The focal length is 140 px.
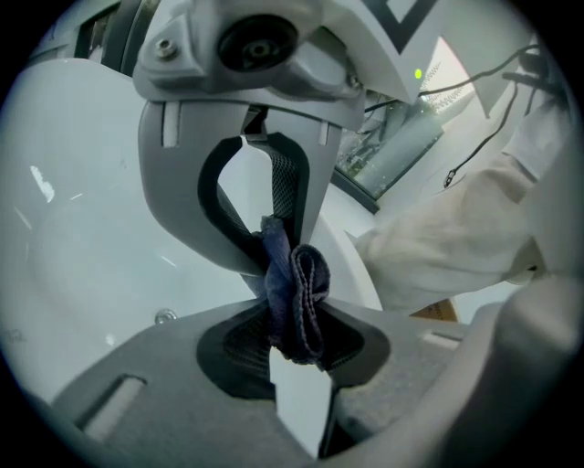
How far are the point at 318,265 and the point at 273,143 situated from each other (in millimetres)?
89

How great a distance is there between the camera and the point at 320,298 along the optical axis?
8.3 centimetres

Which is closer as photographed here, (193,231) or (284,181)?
(193,231)

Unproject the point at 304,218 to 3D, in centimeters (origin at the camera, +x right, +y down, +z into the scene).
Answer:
(1.0, -1.2, 11.0)

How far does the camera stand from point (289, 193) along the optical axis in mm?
107

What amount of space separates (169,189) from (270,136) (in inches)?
2.78

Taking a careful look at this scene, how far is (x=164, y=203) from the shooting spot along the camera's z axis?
0.214 feet

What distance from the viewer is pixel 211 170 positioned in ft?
0.236

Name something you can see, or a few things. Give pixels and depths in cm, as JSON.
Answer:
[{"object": "bunched dark blue cloth", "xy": [306, 273], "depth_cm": 9.1}]

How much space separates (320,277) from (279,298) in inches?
1.27

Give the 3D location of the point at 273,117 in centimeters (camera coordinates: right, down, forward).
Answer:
(-1.1, -7.1, 7.0)

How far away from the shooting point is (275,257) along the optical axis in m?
0.086

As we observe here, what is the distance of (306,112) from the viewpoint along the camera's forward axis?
2.83 inches

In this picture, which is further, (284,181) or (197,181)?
(284,181)

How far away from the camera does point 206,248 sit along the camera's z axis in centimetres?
8.5

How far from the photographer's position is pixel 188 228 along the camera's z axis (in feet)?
0.242

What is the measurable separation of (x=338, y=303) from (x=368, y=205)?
73.7cm
